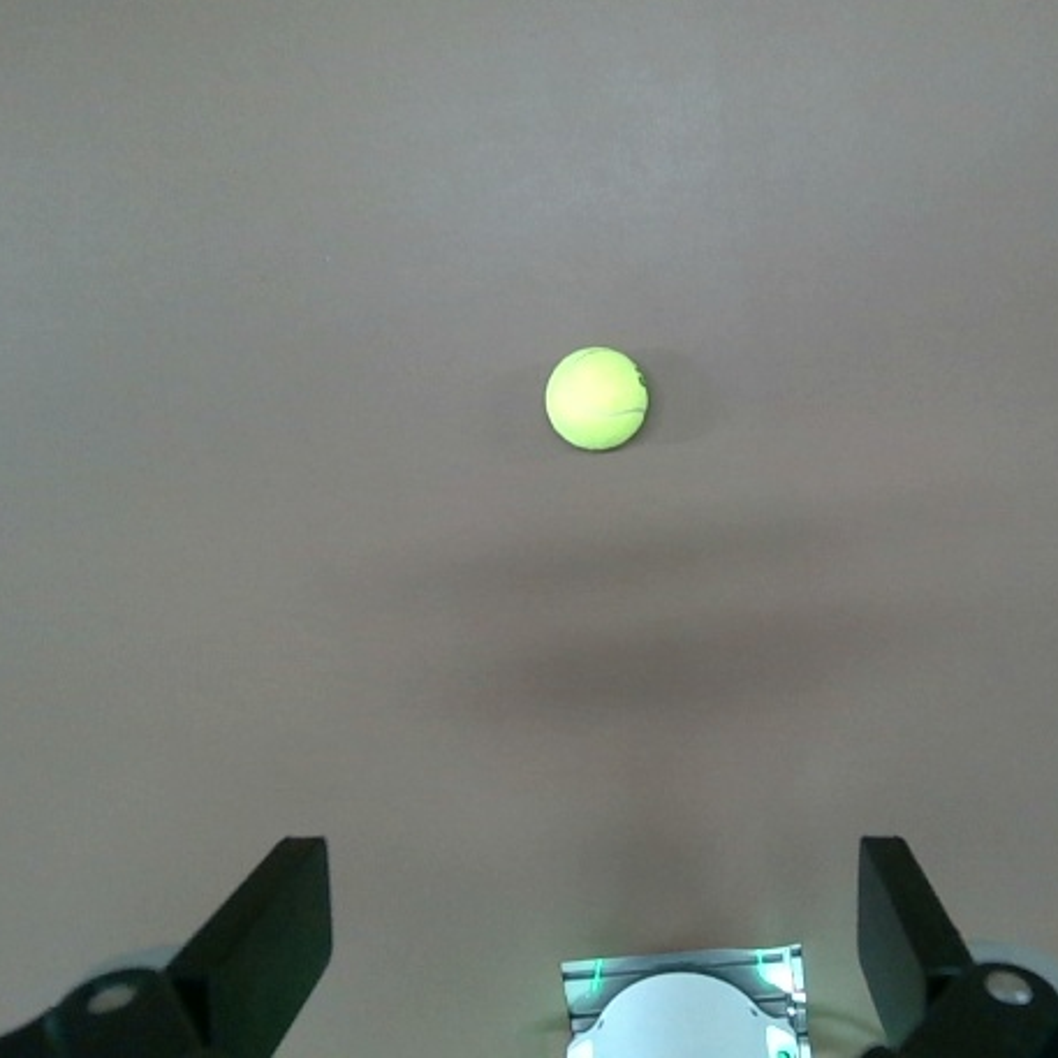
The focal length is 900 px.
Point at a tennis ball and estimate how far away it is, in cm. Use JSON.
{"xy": [596, 399], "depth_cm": 57.5}
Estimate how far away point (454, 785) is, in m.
0.68
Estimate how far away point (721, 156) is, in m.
0.58
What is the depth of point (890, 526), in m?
0.63
